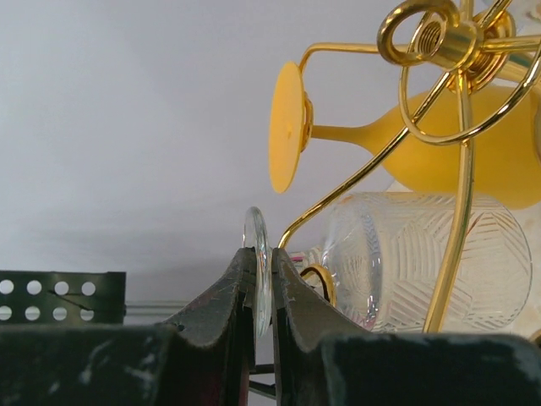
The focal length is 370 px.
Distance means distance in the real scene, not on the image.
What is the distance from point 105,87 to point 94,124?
0.220 feet

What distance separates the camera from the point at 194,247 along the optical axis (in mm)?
780

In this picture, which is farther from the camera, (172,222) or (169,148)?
(172,222)

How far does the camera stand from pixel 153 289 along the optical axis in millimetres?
910

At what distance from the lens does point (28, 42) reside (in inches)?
16.02

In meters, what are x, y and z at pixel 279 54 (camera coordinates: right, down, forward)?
(0.011, -0.183, 0.450)

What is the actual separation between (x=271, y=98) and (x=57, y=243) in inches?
20.35

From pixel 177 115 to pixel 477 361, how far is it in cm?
51.6

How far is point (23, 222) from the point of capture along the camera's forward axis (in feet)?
2.136

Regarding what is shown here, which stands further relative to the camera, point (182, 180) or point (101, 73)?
point (182, 180)

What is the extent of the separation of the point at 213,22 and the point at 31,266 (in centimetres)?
65.4

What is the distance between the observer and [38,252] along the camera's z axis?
727 mm

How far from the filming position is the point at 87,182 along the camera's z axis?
0.590m

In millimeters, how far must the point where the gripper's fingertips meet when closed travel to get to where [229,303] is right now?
62

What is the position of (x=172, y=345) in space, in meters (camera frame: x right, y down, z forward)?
(-0.009, 0.013, 0.033)

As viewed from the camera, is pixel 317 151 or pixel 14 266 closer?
pixel 317 151

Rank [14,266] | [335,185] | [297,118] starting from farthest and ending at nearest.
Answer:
[14,266]
[335,185]
[297,118]

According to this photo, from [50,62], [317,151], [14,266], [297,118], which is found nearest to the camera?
[297,118]

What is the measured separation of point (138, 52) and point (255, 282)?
1.336ft

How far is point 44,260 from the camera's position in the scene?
75.4 centimetres

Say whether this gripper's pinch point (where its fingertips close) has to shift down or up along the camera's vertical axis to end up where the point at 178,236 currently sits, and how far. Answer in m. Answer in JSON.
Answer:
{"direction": "down", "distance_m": 0.046}

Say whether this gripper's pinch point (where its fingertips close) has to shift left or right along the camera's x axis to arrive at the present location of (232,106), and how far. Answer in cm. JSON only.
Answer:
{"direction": "left", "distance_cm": 4.9}

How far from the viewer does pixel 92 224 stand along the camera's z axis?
2.222 ft

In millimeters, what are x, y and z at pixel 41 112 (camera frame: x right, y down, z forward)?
(-301, -119, 480)

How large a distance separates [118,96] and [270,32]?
21.2cm

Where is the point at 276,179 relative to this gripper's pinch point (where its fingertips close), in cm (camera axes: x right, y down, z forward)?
(0.7, -3.7, 9.7)

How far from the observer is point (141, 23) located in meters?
0.404
